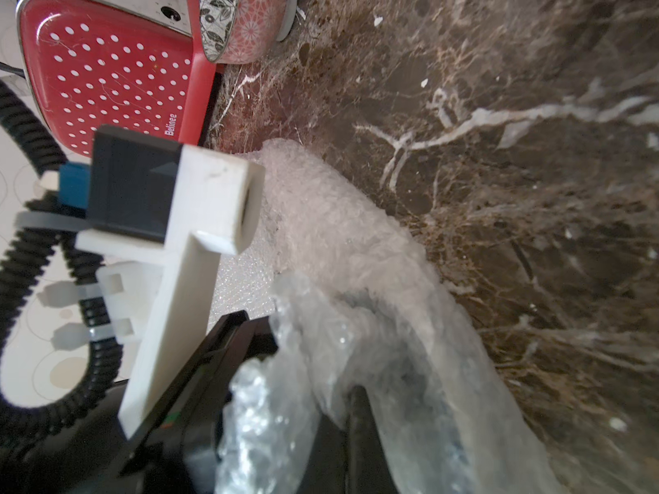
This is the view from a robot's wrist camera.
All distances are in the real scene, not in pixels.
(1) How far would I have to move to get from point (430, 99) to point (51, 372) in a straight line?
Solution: 31.0 inches
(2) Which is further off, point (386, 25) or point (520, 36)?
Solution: Point (386, 25)
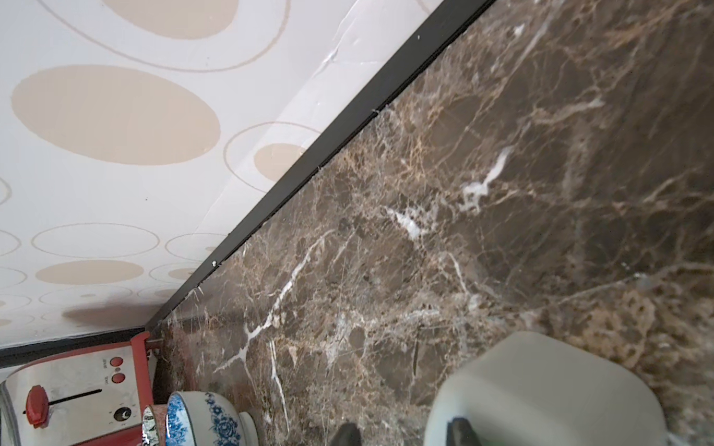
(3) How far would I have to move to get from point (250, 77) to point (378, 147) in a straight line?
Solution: 3.7 inches
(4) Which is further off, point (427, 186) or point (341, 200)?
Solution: Point (341, 200)
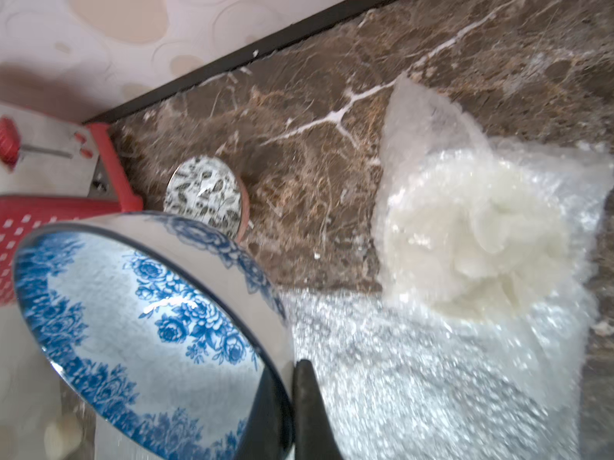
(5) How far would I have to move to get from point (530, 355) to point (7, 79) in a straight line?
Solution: 26.5 inches
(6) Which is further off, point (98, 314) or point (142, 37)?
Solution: Point (142, 37)
